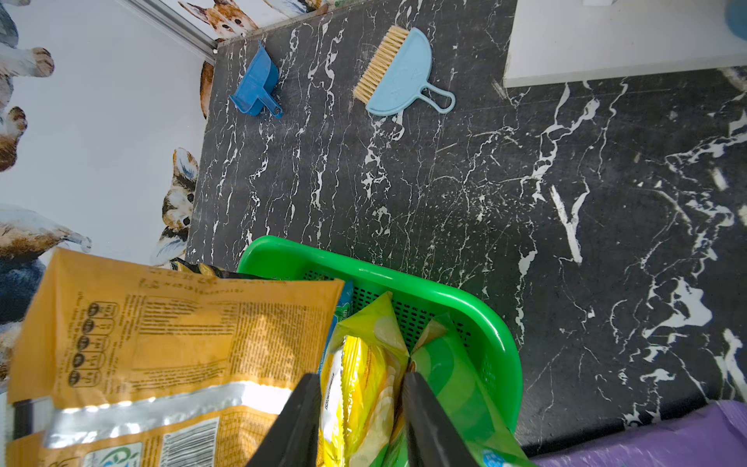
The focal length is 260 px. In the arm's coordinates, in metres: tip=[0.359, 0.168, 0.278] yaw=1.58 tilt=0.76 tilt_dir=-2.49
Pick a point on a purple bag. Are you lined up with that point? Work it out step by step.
Purple bag: pixel (662, 445)
Going straight down, the gripper lands at: (470, 306)
Gap right in the picture ~ 0.151 m
Gap up in the picture ~ -0.094 m
Picture right, in the arm's axes = (cos(yaw), sin(yaw)) = (cos(1.58), sin(1.58)) = (-0.009, 1.000)
Picture up, in the arm's axes = (-sin(yaw), cos(yaw)) = (-1.000, -0.009)
Move = gap right * picture right + gap up * picture up = 0.151 * (-0.009, 1.000) + (-0.094) * (-1.000, -0.009) = (0.093, 0.152) m
New position = tip + move = (0.359, 0.168) + (0.093, 0.152) = (0.452, 0.320) m
Distance to move = sqrt(0.093**2 + 0.152**2) = 0.178 m
Lined up (within 0.02 m)? 0.178 >= 0.02, so no
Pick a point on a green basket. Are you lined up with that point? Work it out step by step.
Green basket: pixel (504, 383)
Going straight down, the gripper lands at: (470, 306)
Gap right in the picture ~ 0.038 m
Gap up in the picture ~ -0.047 m
Picture right, in the arm's axes = (cos(yaw), sin(yaw)) = (cos(1.58), sin(1.58)) = (-0.009, 1.000)
Picture up, in the arm's axes = (-sin(yaw), cos(yaw)) = (-1.000, -0.009)
Move = gap right * picture right + gap up * picture up = 0.038 * (-0.009, 1.000) + (-0.047) * (-1.000, -0.009) = (0.047, 0.038) m
New position = tip + move = (0.359, 0.168) + (0.047, 0.038) = (0.406, 0.206) m
Distance to move = sqrt(0.047**2 + 0.038**2) = 0.060 m
Lined up (within 0.02 m)? 0.060 >= 0.02, so no
